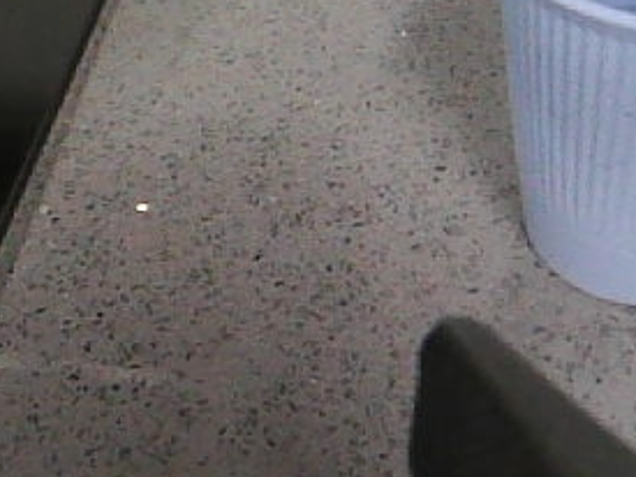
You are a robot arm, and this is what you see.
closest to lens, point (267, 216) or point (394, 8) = Point (267, 216)
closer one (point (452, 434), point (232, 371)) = Point (452, 434)
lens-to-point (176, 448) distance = 30 centimeters
